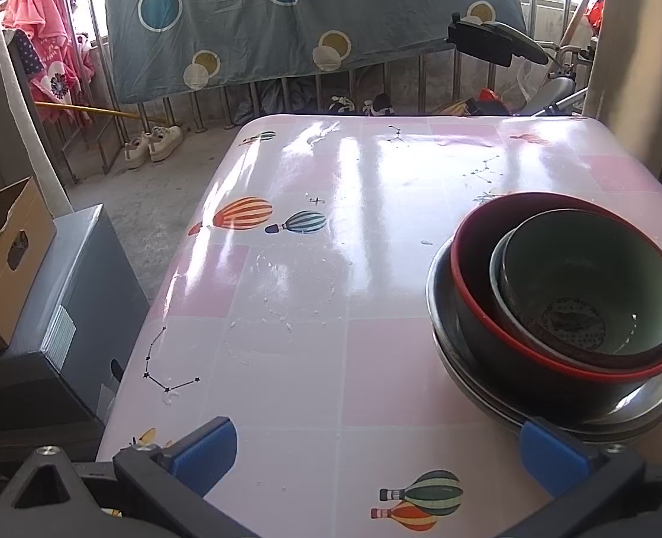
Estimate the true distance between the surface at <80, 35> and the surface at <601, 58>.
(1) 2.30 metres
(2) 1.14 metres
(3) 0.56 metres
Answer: (1)
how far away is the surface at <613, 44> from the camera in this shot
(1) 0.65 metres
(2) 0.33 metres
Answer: (1)
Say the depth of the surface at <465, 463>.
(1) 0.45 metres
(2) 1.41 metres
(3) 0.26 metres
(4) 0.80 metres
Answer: (3)
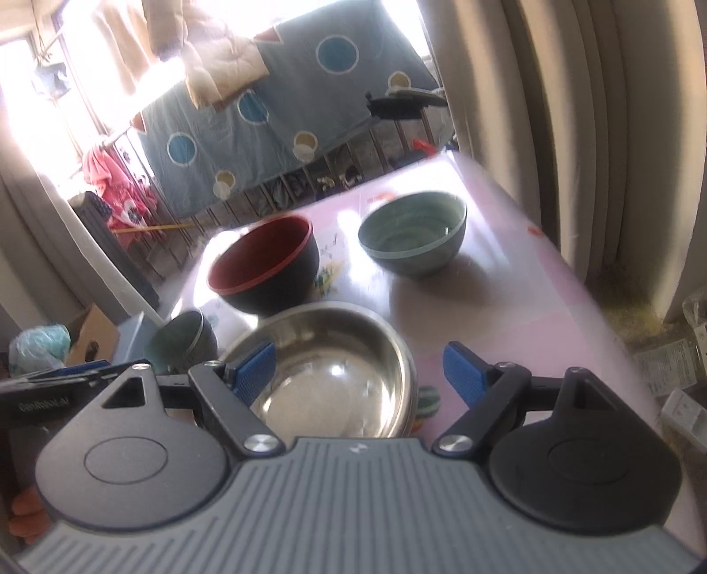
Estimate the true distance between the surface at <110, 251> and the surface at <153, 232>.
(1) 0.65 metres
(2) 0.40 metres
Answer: (1)
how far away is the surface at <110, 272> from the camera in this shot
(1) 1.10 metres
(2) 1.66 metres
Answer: (1)
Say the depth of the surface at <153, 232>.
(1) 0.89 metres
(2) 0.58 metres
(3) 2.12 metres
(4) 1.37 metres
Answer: (3)
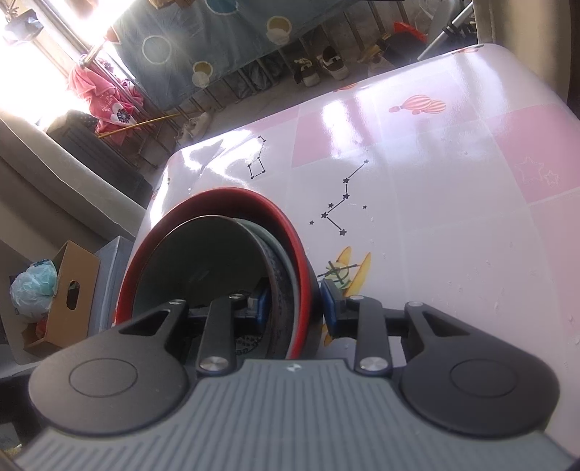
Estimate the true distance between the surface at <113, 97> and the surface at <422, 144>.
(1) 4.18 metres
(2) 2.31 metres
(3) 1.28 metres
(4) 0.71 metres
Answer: (2)
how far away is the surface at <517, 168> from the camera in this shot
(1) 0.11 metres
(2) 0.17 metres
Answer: (2)
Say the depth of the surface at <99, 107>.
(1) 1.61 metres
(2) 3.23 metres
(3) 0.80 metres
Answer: (1)
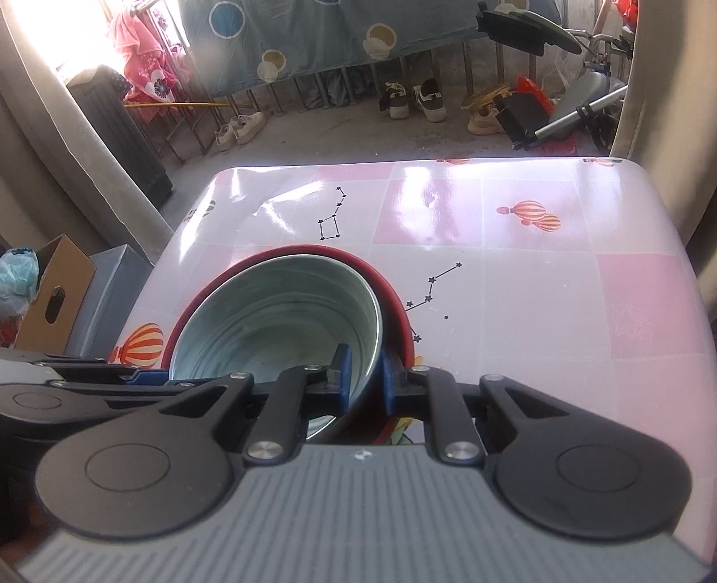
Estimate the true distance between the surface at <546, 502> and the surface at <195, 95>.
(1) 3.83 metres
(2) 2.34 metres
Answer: (2)
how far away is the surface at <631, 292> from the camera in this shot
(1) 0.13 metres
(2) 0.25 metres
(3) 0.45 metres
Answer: (2)
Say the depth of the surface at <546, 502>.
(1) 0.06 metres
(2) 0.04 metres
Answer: (2)
